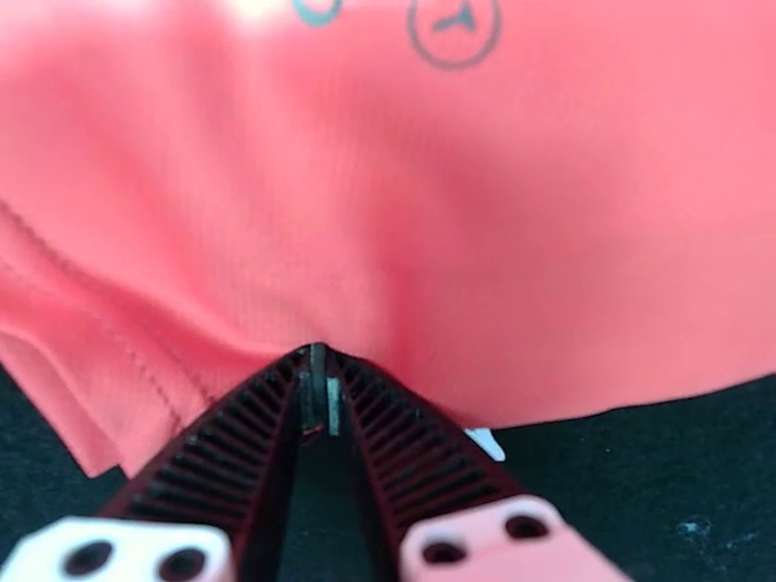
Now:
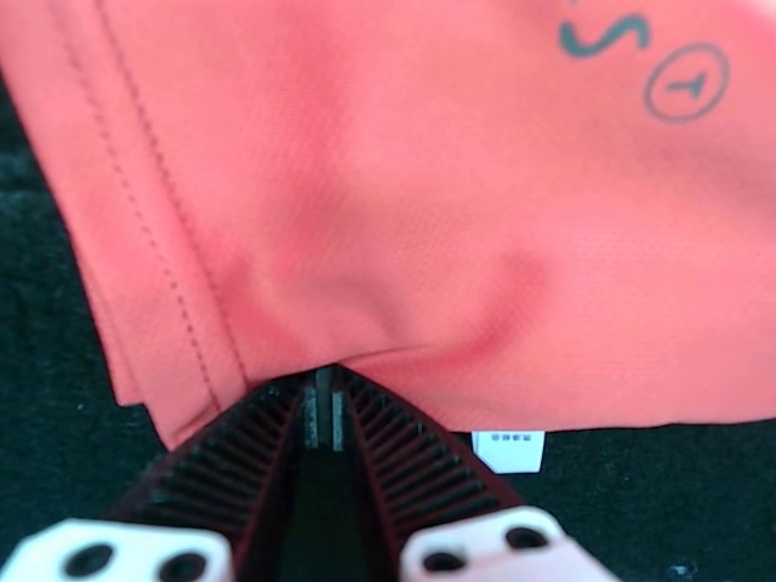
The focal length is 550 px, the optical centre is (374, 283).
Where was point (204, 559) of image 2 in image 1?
on the gripper
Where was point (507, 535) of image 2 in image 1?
on the gripper
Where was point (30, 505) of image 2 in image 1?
out of view
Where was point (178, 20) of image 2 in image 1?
out of view
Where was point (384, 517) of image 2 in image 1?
on the gripper
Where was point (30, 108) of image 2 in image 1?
out of view
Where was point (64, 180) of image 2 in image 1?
out of view
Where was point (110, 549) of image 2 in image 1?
on the gripper
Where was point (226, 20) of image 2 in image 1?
out of view
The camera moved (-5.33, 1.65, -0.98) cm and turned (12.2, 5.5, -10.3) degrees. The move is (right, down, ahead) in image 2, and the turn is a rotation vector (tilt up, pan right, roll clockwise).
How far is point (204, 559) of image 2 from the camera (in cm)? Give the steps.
Match in image 1: it moves with the camera, so can't triangulate
Depth ≈ 6.9 cm
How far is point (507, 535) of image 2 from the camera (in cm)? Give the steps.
Match in image 1: it moves with the camera, so can't triangulate
Depth ≈ 7.5 cm
